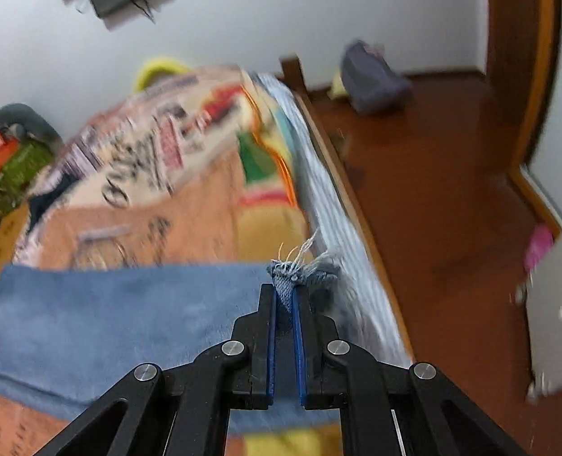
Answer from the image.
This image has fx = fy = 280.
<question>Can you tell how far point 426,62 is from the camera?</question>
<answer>The depth is 1436 millimeters.</answer>
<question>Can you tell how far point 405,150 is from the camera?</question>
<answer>The depth is 1116 millimeters.</answer>
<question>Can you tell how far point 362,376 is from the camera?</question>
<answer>The depth is 64 millimeters.</answer>
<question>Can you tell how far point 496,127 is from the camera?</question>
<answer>The depth is 1073 millimeters.</answer>
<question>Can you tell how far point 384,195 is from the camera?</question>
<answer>The depth is 1007 millimeters.</answer>
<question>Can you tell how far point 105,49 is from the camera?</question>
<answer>The depth is 1078 millimeters.</answer>
